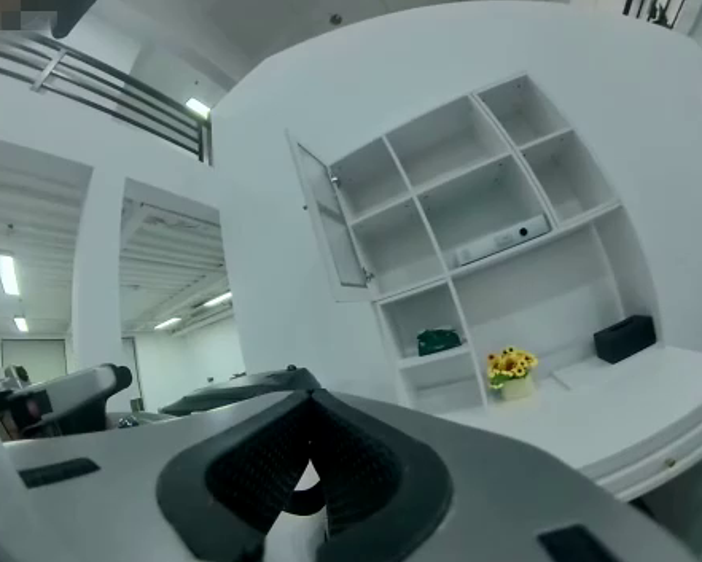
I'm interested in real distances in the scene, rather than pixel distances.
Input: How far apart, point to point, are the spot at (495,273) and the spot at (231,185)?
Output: approximately 181.6 centimetres
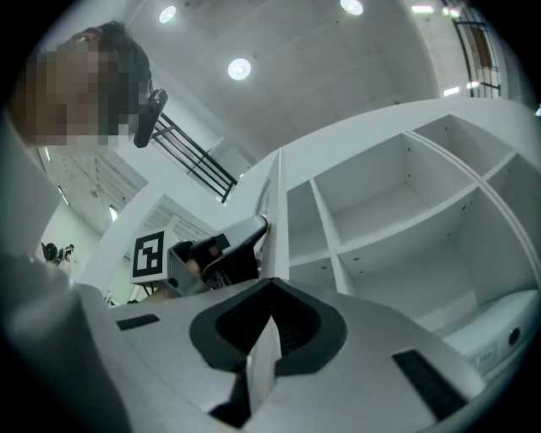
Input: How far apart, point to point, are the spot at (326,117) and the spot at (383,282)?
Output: approximately 473.4 centimetres
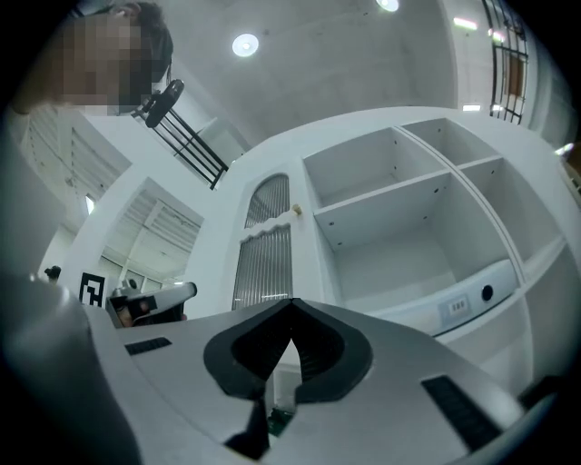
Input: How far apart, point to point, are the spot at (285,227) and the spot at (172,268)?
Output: approximately 443.5 centimetres
